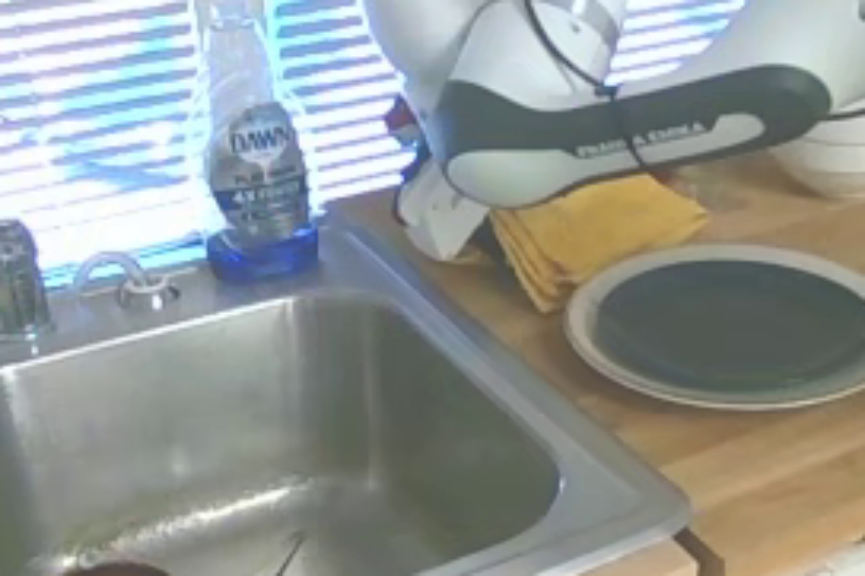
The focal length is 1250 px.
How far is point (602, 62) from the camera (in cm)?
81.0
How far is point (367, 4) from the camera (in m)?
0.82
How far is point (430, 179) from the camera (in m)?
0.93
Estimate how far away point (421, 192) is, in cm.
93.0
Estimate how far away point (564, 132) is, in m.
0.74
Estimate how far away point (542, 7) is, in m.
0.79
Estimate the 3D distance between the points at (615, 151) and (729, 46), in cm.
9.4
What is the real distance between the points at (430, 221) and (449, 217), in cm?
2.3
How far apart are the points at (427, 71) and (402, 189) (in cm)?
10.6
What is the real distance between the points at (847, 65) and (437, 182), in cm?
35.3
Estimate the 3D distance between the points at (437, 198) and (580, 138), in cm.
22.4
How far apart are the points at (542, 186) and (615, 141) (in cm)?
6.8
